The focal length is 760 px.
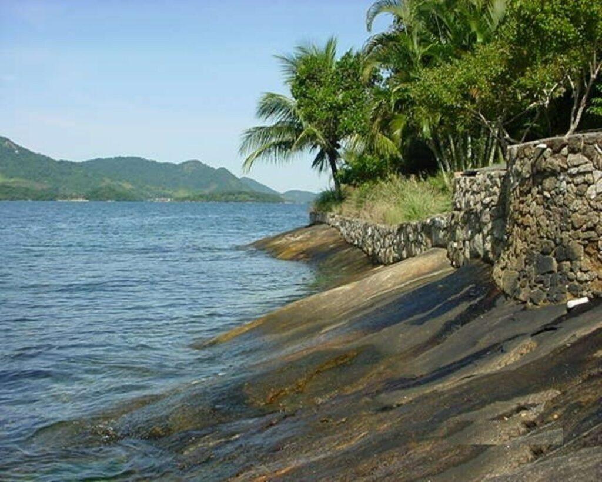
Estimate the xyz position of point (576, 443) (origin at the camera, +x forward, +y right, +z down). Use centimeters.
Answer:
(511, 186, 136)

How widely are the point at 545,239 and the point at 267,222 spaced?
224ft

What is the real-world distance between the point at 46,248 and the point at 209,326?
92.3ft

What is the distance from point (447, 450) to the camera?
5.79 meters

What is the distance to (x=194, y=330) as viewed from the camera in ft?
52.7

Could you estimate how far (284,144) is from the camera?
3703 centimetres

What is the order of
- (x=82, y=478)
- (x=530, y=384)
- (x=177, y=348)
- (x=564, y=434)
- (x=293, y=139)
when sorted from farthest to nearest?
(x=293, y=139) → (x=177, y=348) → (x=82, y=478) → (x=530, y=384) → (x=564, y=434)

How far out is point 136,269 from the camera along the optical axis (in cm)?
2978

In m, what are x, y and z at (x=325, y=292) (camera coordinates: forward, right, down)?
(14.14, 0.47, 0.97)

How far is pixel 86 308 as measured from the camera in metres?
19.8

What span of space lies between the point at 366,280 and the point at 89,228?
5527cm

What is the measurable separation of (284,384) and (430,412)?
297cm

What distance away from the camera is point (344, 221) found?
28.6 metres

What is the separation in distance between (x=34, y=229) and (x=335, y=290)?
176 ft

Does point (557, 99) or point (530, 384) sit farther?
point (557, 99)

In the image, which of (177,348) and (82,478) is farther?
(177,348)

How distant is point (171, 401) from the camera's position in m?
9.81

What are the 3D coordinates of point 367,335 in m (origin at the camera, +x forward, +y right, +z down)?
(10.38, 0.91, 1.30)

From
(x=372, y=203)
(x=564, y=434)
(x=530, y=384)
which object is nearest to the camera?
(x=564, y=434)

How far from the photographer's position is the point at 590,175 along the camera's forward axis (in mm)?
8914

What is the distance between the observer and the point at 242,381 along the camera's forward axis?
32.0 feet

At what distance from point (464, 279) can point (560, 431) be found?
600cm

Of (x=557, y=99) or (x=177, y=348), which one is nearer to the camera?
(x=177, y=348)
